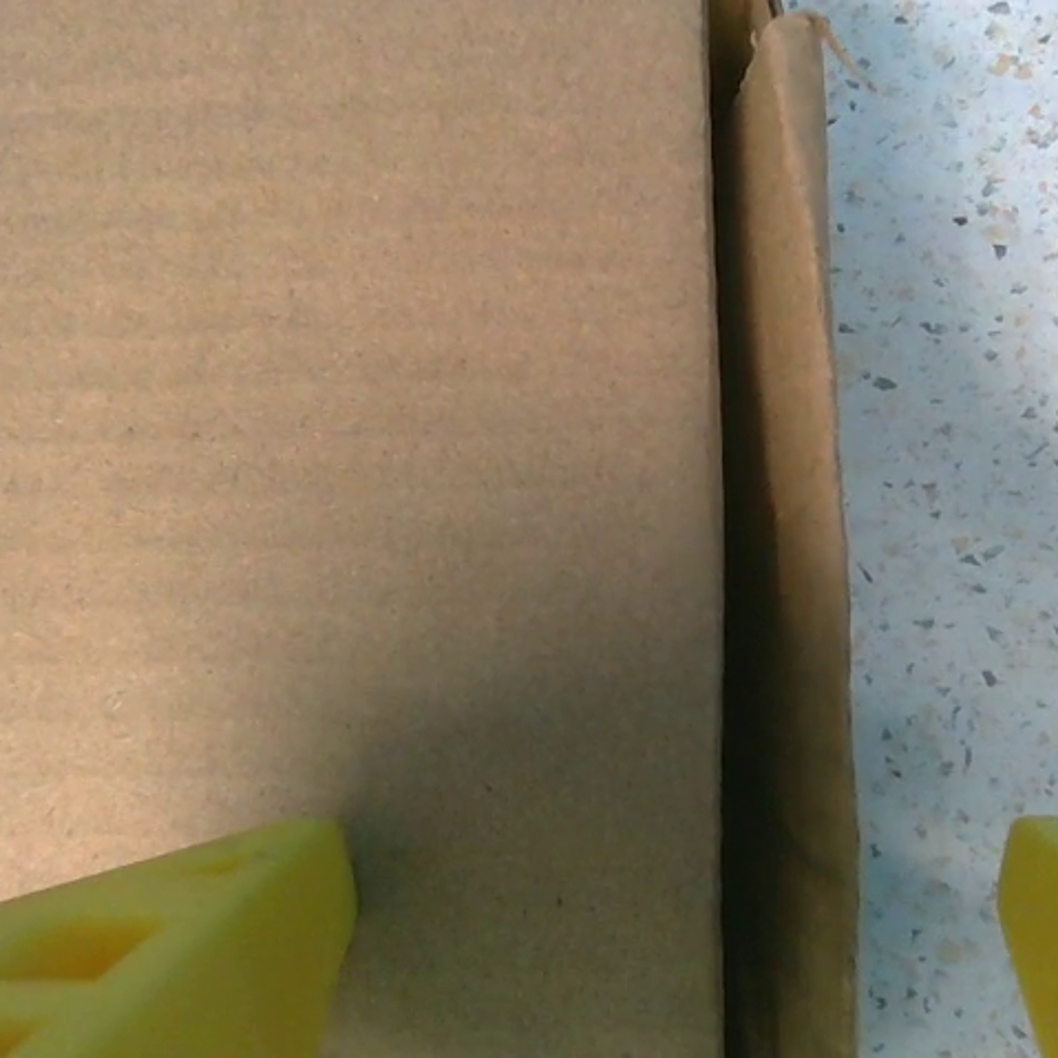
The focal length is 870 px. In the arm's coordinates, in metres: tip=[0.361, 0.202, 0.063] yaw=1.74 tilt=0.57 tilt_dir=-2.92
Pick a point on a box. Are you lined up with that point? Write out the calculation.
Box: pixel (374, 509)
Where the gripper would land: (672, 854)
Error right in the image ≈ -0.034 m
Error up in the image ≈ 0.038 m
Image right, in the arm's axes = (cos(yaw), sin(yaw)) = (cos(1.74), sin(1.74)) = (-0.168, 0.986)
Image up, in the arm's axes = (-sin(yaw), cos(yaw)) = (-0.986, -0.168)
Move = error right · image right + error up · image up = -0.034 · (-0.168, 0.986) + 0.038 · (-0.986, -0.168) = (-0.032, -0.040) m
Target = tip + move = (0.361, 0.202) + (-0.032, -0.040) = (0.329, 0.162) m
Distance to move = √((-0.032)² + (-0.040)²) = 0.051 m
Lined up (within 0.02 m)? 0.051 ≥ 0.02, so no
